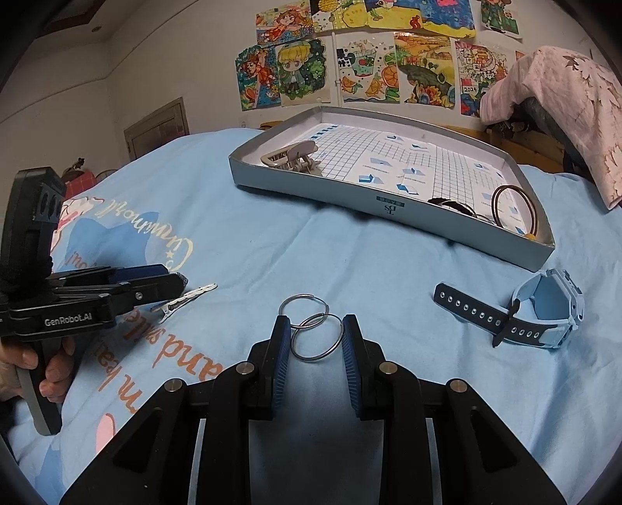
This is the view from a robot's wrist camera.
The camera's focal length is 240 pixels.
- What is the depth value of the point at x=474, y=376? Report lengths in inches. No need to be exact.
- approximately 4 inches
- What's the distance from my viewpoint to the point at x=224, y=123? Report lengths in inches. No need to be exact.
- approximately 46 inches
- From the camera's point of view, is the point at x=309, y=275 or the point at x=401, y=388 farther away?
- the point at x=309, y=275
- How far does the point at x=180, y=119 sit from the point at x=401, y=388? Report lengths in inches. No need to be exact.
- approximately 71 inches
